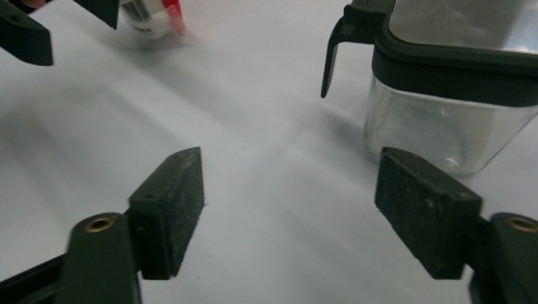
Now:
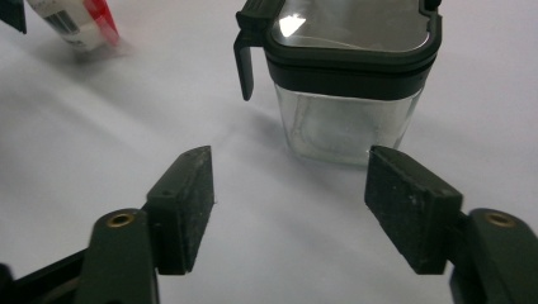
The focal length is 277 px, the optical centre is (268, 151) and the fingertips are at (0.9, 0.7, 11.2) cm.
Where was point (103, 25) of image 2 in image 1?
[173, 14]
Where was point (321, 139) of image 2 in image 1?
[399, 143]
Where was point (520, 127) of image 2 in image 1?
out of view
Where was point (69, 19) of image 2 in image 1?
[143, 7]
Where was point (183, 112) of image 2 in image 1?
[250, 105]
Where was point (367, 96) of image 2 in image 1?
[480, 100]
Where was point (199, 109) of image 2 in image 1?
[268, 104]
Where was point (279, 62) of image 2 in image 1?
[389, 57]
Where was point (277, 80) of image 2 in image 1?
[379, 75]
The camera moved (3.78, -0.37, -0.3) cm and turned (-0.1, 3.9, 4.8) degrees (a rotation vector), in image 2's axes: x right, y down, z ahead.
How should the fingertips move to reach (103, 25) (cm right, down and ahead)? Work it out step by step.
Match in image 1: (173, 14)
Lens distortion: small
Corrected for the turn = (173, 14) rotated by (0.1, -3.9, -4.8) degrees = (140, 19)
Shift in x = 140 - 103 = 37 px
Pixels from centre = 140 - 268 = -128 px
Depth = (focal length * move right - pixels from centre * move ahead) / shift = (277 * 3.78 - (-128) * (-0.3)) / 37 = (1047.06 - 38.4) / 37 = 1008.66 / 37 = 27.3 cm
Right of the camera: about -16.5 cm
Down from the camera: about -12.6 cm
Offset = (right, down, depth) - fingertips = (-16.5, -12.6, 27.3) - (0.9, 0.7, 11.2) = (-17.4, -13.3, 16.1) cm
Is that point where the fingertips would close? no
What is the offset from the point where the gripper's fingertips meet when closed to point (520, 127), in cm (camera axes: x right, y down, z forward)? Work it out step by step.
Match in image 1: out of view, so can't triangulate
Depth: about 17.2 cm
Right of the camera: about 15.8 cm
Down from the camera: about -1.5 cm
Offset = (right, down, depth) - fingertips = (15.8, -1.5, 17.2) - (0.9, 0.7, 11.2) = (14.9, -2.2, 6.0) cm
Is that point where the fingertips would close? no
